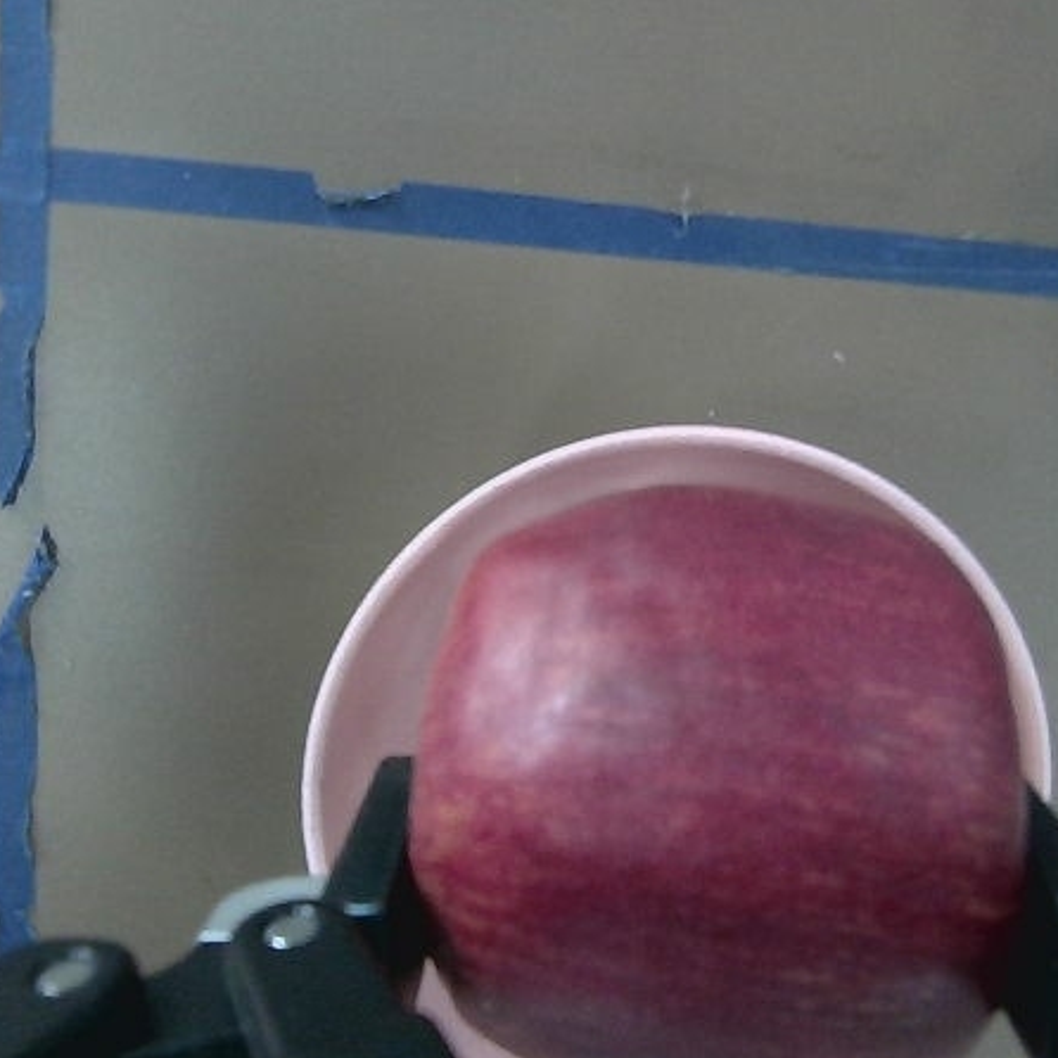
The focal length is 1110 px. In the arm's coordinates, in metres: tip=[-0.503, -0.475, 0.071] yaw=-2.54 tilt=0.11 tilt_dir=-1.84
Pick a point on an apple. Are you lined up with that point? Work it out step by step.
Apple: at (719, 814)
Spot straight below the gripper: (690, 813)
Gap right in the picture ≈ -0.003 m
Gap up in the picture ≈ 0.015 m
Picture right, in the arm's axes = (cos(yaw), sin(yaw)) = (cos(-2.54), sin(-2.54)) = (-0.824, -0.566)
Picture up, in the arm's axes = (-sin(yaw), cos(yaw)) = (0.566, -0.824)
Move = gap right × picture right + gap up × picture up = -0.003 × (-0.824, -0.566) + 0.015 × (0.566, -0.824) = (0.011, -0.011) m
Target = tip + move = (-0.503, -0.475) + (0.011, -0.011) = (-0.492, -0.486) m
Length of the move = √(0.011² + (-0.011)²) = 0.016 m
Lined up (within 0.02 m)? 0.016 < 0.02, so yes
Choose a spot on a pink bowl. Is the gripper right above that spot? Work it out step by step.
Pink bowl: at (371, 696)
Spot straight below the gripper: (690, 813)
Gap right in the picture ≈ -0.048 m
Gap up in the picture ≈ 0.013 m
Picture right, in the arm's axes = (cos(yaw), sin(yaw)) = (cos(-2.54), sin(-2.54)) = (-0.824, -0.566)
Picture up, in the arm's axes = (-sin(yaw), cos(yaw)) = (0.566, -0.824)
Move = gap right × picture right + gap up × picture up = -0.048 × (-0.824, -0.566) + 0.013 × (0.566, -0.824) = (0.047, 0.016) m
Target = tip + move = (-0.503, -0.475) + (0.047, 0.016) = (-0.456, -0.459) m
Length of the move = √(0.047² + 0.016²) = 0.050 m
Lined up (within 0.02 m)? 0.050 ≥ 0.02, so no
